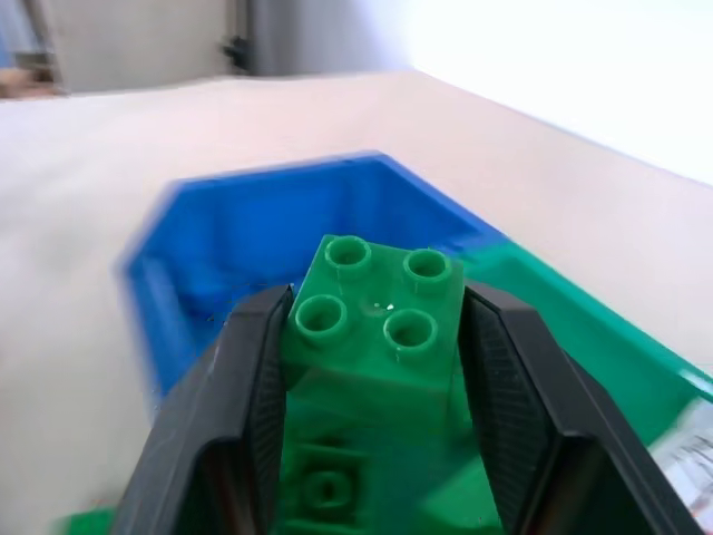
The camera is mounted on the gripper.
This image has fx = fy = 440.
Question: Give me the depth of the spot at (287, 369). In m, please. Roughly is fine.
Answer: 0.08

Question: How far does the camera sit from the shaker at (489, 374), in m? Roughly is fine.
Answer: No shaker in this image

Question: Need the farther of the spot at (69, 78) and the green block at (379, 324) from the camera.
Answer: spot at (69, 78)

